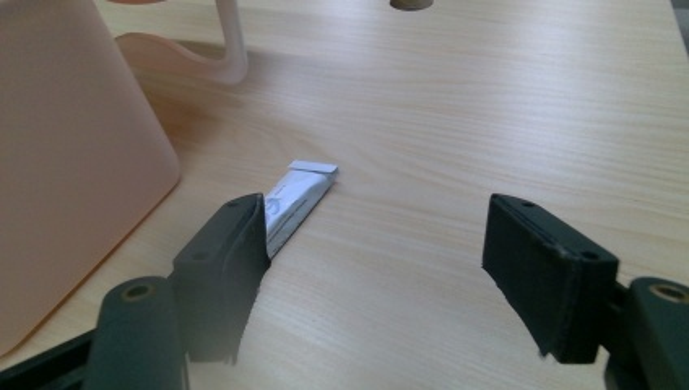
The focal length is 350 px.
So is the spot at column 424, row 174 further from the camera than 12 cm, would you say?
=> yep
How far back from the lens is the tube at column 296, row 202 (centimetres)?
=> 19.8 cm
What is the depth value of the spot at column 569, row 202 (centimetres)?
=> 19.6 cm
For the spot at column 343, row 350 and the spot at column 327, row 137, which is farther from the camera?
=> the spot at column 327, row 137
How far away from the viewer does the spot at column 446, row 95 sit (centimetres)?
=> 26.8 cm
What's the depth of the spot at column 460, row 319 in this frame (centimetres)?
=> 16.1 cm
Estimate depth: the spot at column 17, row 127. Report lengths in centimetres.
=> 14.4 cm
how far is the spot at column 17, row 127 from the tube at column 296, row 202 in real life
Report lengths in centimetres.
=> 12.5 cm
